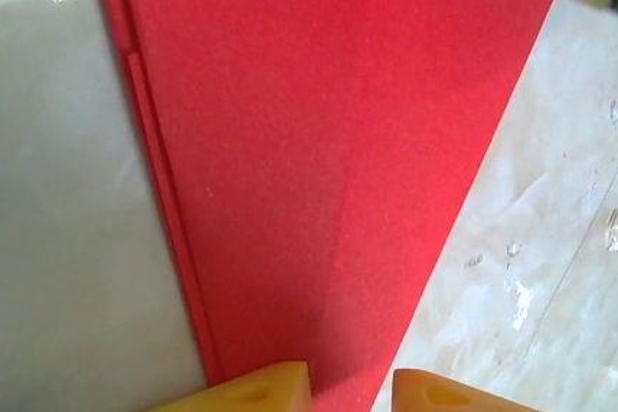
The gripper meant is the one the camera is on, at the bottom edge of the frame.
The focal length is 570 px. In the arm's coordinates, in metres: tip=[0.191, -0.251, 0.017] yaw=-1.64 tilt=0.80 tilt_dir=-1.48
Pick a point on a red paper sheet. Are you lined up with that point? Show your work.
Red paper sheet: at (323, 59)
Where the gripper would land if lowered vertically: (321, 375)
Error right in the image ~ 0.002 m
Error up in the image ~ 0.053 m
Image right, in the arm's axes = (cos(yaw), sin(yaw)) = (cos(-1.64), sin(-1.64)) = (-0.069, -0.998)
Image up, in the arm's axes = (-sin(yaw), cos(yaw)) = (0.998, -0.069)
Move = error right * image right + error up * image up = 0.002 * (-0.069, -0.998) + 0.053 * (0.998, -0.069) = (0.053, -0.006) m
New position = tip + move = (0.191, -0.251) + (0.053, -0.006) = (0.244, -0.257) m
Length of the move = sqrt(0.053**2 + (-0.006)**2) = 0.053 m
Lined up (within 0.02 m)? 0.053 >= 0.02, so no
